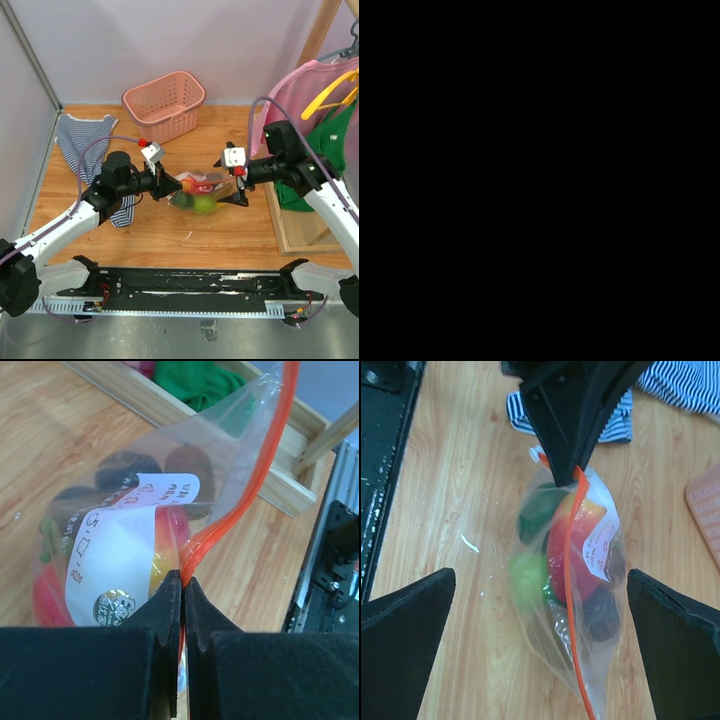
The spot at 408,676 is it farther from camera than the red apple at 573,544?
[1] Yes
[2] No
2
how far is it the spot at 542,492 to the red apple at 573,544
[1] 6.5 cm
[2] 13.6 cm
1
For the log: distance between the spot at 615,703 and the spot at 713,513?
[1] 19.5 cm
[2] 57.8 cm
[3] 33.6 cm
3
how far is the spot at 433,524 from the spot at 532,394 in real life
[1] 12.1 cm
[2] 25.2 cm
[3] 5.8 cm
2
